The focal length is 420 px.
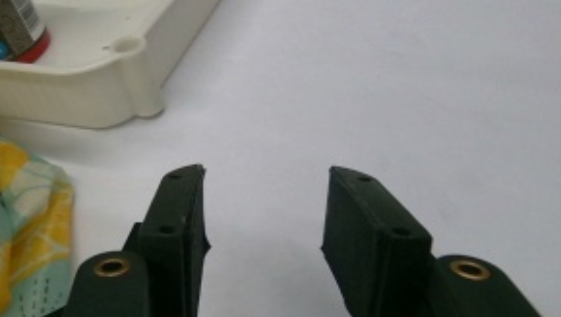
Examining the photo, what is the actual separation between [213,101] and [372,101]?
7.6 centimetres

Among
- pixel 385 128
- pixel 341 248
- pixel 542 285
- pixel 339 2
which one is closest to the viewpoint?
pixel 341 248

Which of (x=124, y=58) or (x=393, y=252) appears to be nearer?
(x=393, y=252)

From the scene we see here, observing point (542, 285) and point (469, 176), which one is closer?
point (542, 285)

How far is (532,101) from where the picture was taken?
20.0 centimetres

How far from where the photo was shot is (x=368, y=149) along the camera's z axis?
0.603 ft

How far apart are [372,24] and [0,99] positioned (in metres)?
0.205

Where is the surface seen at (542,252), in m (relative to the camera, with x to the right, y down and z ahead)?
(0.086, 0.032, 0.148)

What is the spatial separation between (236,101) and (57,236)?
0.106 m

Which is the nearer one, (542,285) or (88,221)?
(542,285)

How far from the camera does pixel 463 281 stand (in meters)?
0.070

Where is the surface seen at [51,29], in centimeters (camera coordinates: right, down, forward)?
(-15.7, -8.8, 27.5)

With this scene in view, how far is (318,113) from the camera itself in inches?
7.92

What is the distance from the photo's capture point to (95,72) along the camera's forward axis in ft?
0.574

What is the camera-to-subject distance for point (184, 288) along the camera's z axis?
0.073 m

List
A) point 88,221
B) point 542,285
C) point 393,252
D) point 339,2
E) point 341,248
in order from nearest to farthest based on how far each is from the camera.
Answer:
1. point 393,252
2. point 341,248
3. point 542,285
4. point 88,221
5. point 339,2

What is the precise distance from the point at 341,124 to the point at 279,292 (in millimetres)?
86

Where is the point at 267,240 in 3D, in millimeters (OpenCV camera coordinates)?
(-5, 30, 154)

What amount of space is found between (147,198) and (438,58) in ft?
0.521

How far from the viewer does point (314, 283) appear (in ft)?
0.466

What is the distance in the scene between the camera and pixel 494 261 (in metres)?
0.146

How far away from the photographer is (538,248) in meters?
0.149
